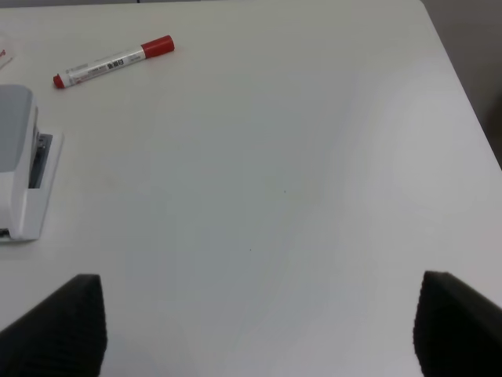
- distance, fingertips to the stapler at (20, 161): 0.359 metres.
